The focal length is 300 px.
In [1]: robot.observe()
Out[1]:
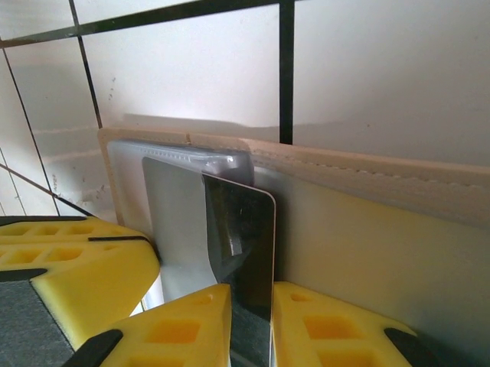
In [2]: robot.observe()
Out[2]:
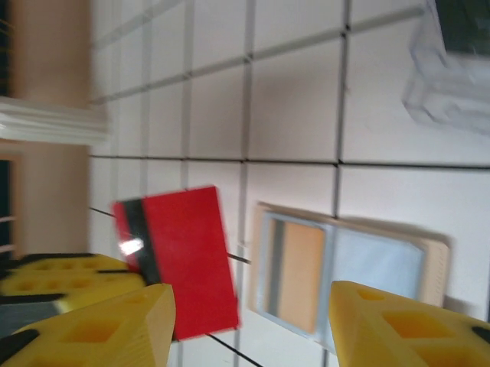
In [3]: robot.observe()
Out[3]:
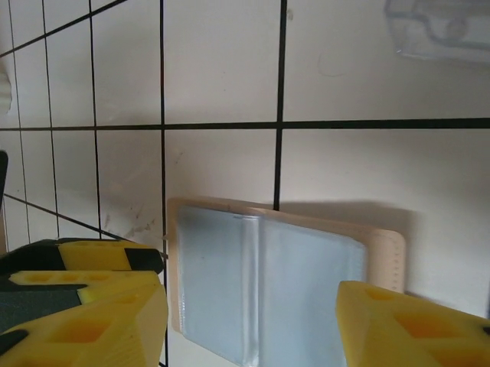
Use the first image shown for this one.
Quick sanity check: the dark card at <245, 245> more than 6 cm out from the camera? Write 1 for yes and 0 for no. 1
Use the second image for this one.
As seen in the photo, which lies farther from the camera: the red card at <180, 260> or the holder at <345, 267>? holder
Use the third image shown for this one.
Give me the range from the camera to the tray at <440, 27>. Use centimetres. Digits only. 11.6
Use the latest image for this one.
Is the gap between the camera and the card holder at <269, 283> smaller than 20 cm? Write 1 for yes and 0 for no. 1
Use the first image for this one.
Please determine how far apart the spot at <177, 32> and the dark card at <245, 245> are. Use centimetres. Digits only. 6.6
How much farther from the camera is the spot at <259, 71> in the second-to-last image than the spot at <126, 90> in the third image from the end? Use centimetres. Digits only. 16.8
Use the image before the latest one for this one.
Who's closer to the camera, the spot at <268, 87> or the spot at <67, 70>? spot at <268, 87>
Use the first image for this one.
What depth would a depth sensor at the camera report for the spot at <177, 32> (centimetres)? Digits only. 9.0
